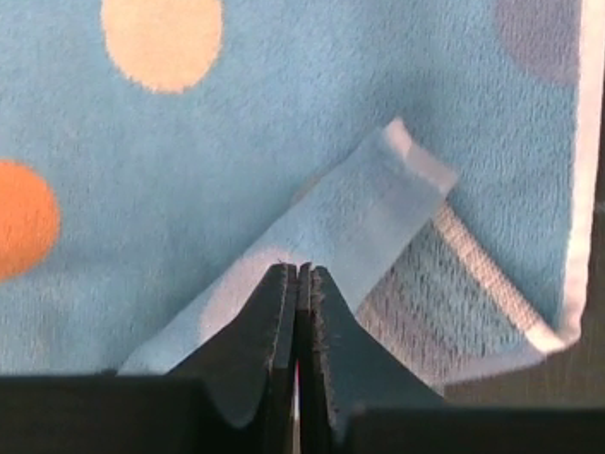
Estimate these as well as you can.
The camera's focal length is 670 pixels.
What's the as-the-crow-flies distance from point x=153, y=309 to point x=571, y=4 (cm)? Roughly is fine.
It's about 17 centimetres.
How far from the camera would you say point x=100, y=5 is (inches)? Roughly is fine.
About 9 inches.
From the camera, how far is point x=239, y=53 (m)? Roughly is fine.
About 0.21 metres from the camera.
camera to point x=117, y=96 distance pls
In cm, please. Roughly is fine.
It's about 23 centimetres away.
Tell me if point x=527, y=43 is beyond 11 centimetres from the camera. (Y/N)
Y.
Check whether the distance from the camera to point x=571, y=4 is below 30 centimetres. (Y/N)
Y.
